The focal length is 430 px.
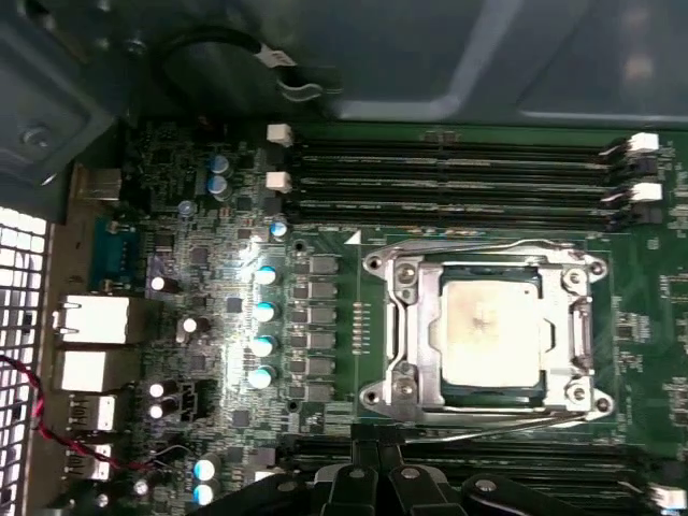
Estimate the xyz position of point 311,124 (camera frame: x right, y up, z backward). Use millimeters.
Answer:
(-14, 62, -189)

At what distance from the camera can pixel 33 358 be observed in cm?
14.2

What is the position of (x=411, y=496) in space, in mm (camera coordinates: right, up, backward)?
(16, -55, -101)

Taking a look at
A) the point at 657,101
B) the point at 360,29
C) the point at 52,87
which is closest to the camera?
the point at 52,87

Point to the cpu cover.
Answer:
(570, 324)

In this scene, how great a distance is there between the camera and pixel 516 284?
17.2cm

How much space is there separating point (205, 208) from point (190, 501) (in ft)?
0.395

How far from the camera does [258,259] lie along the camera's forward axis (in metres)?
0.182

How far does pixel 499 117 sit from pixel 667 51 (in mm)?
60

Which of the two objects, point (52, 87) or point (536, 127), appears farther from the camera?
point (536, 127)

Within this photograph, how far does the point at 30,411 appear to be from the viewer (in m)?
0.141

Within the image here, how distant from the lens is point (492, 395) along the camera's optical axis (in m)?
0.172

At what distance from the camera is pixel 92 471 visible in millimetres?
158

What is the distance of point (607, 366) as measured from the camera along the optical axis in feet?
0.575

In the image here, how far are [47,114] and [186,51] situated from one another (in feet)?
0.159

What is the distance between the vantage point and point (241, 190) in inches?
7.34

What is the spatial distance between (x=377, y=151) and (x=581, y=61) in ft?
0.263

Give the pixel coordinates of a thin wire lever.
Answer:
(483, 247)

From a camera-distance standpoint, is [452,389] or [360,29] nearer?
[360,29]
